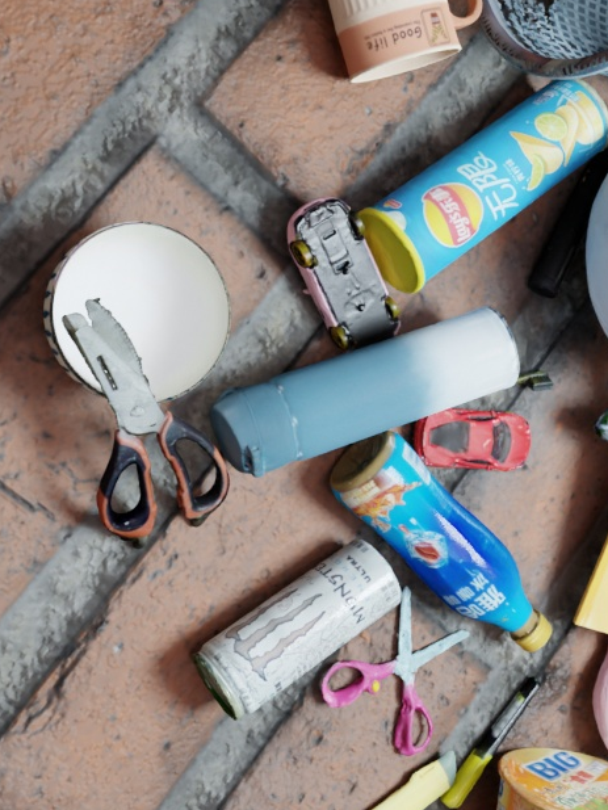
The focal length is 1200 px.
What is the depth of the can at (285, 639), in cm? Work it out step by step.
Edge pixels: (208, 690), (389, 563)
Physical size parallel to the image plane: about 15.7 cm
Apparent size = sqrt((389 - 208)^2 + (690 - 563)^2) = 221 px
Depth = focal length * physical size / apparent size = 1200 * 15.7 / 221 = 85.2 cm
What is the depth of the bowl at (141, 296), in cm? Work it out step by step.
Edge pixels: (44, 311), (229, 311)
Physical size parallel to the image plane: about 12.1 cm
Apparent size = 229 - 44 = 185 px
Depth = focal length * physical size / apparent size = 1200 * 12.1 / 185 = 78.5 cm
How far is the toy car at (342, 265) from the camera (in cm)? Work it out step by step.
Edge pixels: (308, 202), (373, 343)
Physical size parallel to the image plane: about 11.3 cm
Apparent size = sqrt((373 - 308)^2 + (343 - 202)^2) = 155 px
Depth = focal length * physical size / apparent size = 1200 * 11.3 / 155 = 87.5 cm
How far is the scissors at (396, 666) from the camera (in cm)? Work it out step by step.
Edge pixels: (410, 589), (325, 703)
Physical size parallel to the image plane: about 10.9 cm
Apparent size = sqrt((410 - 325)^2 + (703 - 589)^2) = 142 px
Depth = focal length * physical size / apparent size = 1200 * 10.9 / 142 = 92.1 cm
